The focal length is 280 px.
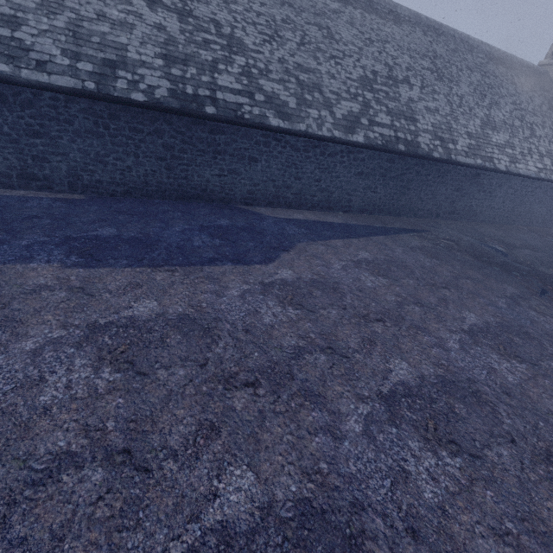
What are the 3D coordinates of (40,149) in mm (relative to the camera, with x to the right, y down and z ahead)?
(-6694, -3610, 7832)

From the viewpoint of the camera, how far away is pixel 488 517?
316cm

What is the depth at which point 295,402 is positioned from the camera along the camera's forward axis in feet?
12.9

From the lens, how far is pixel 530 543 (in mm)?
3021

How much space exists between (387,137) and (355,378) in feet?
35.0

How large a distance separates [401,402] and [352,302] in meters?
2.51

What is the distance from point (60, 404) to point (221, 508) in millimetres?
2264

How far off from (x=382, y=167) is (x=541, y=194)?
12362 mm

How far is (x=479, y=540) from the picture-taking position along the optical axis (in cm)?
296

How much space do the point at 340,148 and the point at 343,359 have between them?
8890 mm

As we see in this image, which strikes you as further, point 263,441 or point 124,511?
point 263,441

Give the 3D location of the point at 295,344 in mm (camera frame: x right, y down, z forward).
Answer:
(346, 1207, 4922)

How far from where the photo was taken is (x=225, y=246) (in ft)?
24.9

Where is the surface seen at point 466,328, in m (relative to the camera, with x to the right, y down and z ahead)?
(4.37, 1.20, 6.37)

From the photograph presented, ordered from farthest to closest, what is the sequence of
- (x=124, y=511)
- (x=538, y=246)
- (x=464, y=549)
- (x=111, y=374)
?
(x=538, y=246)
(x=111, y=374)
(x=464, y=549)
(x=124, y=511)

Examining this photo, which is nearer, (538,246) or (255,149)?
(255,149)

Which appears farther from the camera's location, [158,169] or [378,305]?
[158,169]

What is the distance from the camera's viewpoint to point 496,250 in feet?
39.6

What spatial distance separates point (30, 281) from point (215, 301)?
10.9 ft

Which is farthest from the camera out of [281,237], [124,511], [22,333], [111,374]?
[281,237]

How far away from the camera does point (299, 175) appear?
35.7 feet

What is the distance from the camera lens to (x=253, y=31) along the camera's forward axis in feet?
33.7

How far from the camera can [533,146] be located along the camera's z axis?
16.1 meters
